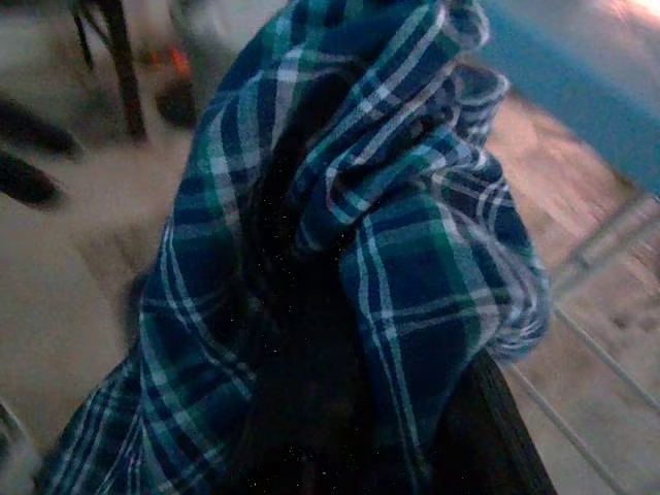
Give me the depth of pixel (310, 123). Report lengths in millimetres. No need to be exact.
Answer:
71 millimeters.
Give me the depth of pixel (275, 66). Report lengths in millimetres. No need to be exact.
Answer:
67 millimeters.
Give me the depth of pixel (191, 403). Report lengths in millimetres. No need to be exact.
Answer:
76 millimeters.
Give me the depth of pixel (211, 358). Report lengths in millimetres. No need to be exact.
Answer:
75 millimeters.
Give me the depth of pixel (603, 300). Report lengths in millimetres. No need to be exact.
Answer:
1169 millimeters.
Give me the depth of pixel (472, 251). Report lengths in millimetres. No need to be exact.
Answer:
62 millimeters.
